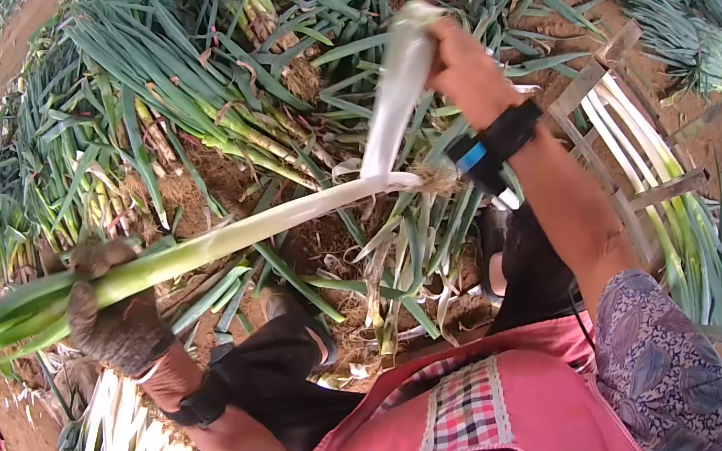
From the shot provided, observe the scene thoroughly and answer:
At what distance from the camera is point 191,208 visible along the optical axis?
2.588 feet

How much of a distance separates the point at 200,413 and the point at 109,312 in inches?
4.81

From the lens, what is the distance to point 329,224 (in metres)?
0.740

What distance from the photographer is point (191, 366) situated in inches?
9.75

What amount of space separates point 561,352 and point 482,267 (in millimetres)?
394

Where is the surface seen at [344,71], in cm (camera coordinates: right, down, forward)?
(-3.7, -41.9, 80.7)

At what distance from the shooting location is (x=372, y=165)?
34.5 centimetres

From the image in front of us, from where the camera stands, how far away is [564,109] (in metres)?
0.548

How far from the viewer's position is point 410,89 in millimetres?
311

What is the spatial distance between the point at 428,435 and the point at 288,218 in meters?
0.232

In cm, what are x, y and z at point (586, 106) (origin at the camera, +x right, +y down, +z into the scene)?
(49.0, -23.6, 52.3)

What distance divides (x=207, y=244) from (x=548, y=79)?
3.101 ft

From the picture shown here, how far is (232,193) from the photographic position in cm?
78.2

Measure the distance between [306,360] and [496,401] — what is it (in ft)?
1.294

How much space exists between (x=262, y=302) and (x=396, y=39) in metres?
0.619

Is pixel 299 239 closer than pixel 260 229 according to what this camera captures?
No

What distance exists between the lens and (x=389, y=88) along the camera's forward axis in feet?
1.058

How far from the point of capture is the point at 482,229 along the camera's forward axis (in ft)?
2.359

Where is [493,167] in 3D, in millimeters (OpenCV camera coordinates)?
(135, -55, 301)
